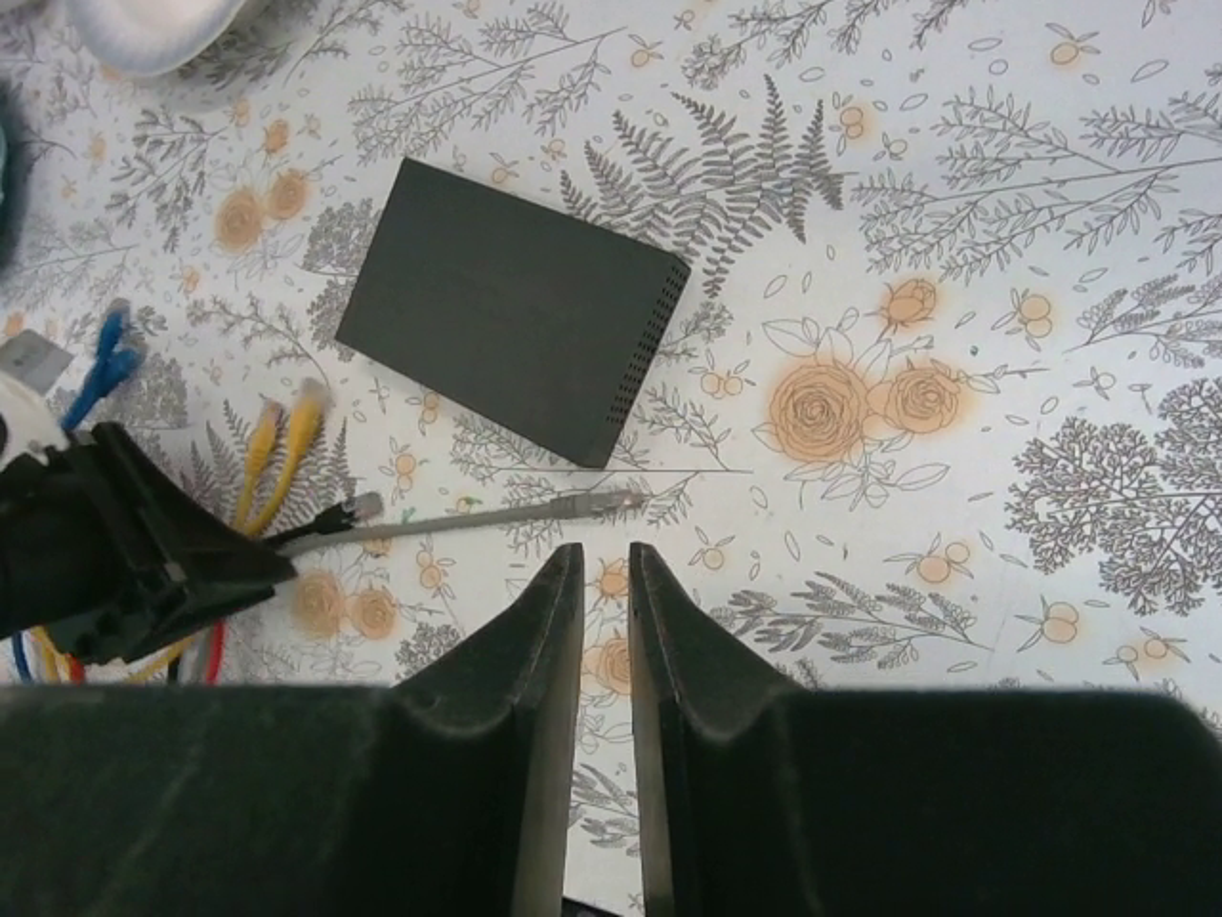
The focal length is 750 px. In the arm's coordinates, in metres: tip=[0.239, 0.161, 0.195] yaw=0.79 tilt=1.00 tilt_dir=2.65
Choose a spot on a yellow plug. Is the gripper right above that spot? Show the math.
Yellow plug: pixel (308, 411)
Going straight down, the gripper lands at: (788, 540)
Error right in the image: about -0.265 m
Error up in the image: about 0.068 m
Image right, in the arm's axes = (cos(yaw), sin(yaw)) = (cos(0.79), sin(0.79)) = (0.704, 0.710)
Image up, in the arm's axes = (-sin(yaw), cos(yaw)) = (-0.710, 0.704)
Move = error right * image right + error up * image up = -0.265 * (0.704, 0.710) + 0.068 * (-0.710, 0.704) = (-0.235, -0.140) m
New position = tip + move = (0.239, 0.161) + (-0.235, -0.140) = (0.004, 0.021) m
Distance to move = sqrt((-0.235)^2 + (-0.140)^2) = 0.274 m
Lined up (within 0.02 m)? 0.274 >= 0.02, so no
